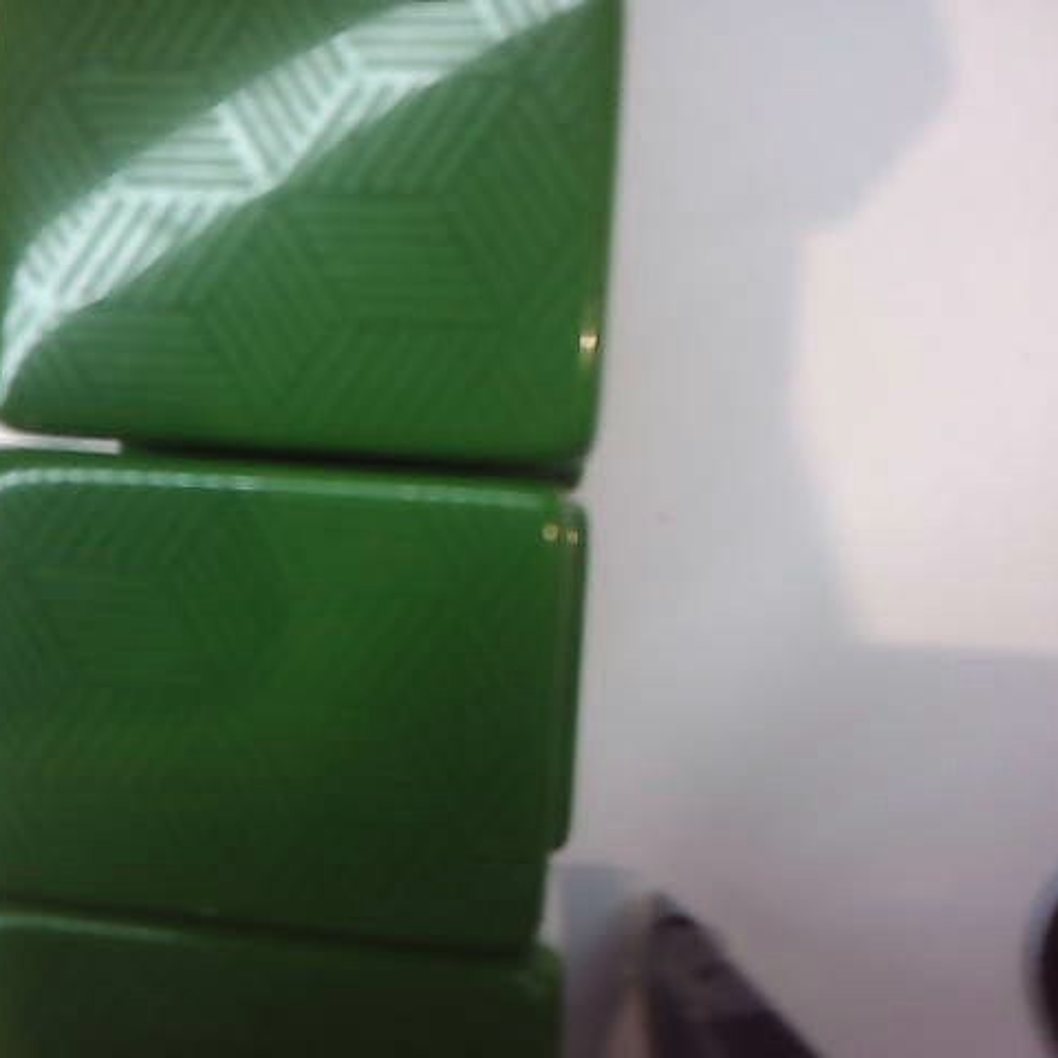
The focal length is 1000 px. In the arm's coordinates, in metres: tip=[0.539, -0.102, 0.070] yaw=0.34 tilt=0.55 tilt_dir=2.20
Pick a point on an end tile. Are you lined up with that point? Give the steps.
End tile: pixel (265, 999)
Where the gripper would land: (315, 932)
Gap right in the image ≈ 0.003 m
Gap up in the image ≈ 0.004 m
Image right, in the arm's axes = (cos(yaw), sin(yaw)) = (cos(0.34), sin(0.34)) = (0.943, 0.333)
Image up, in the arm's axes = (-sin(yaw), cos(yaw)) = (-0.333, 0.943)
Move = gap right · image right + gap up · image up = 0.003 · (0.943, 0.333) + 0.004 · (-0.333, 0.943) = (0.001, 0.005) m
Goal = tip + move = (0.539, -0.102) + (0.001, 0.005) = (0.540, -0.097) m
Length of the move = √(0.001² + 0.005²) = 0.005 m
Lined up (within 0.02 m)? 0.005 < 0.02, so yes
